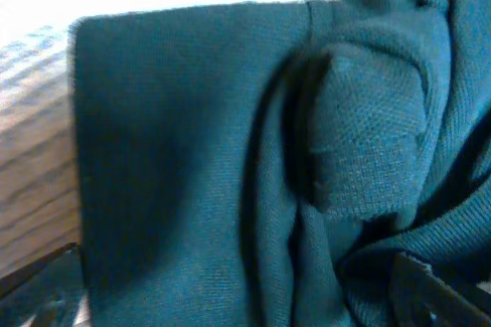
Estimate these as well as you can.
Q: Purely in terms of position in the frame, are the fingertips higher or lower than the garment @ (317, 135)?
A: lower
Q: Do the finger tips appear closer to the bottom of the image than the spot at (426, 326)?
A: no
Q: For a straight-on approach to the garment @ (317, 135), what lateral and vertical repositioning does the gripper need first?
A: right by 1.9 centimeters / up by 4.0 centimeters
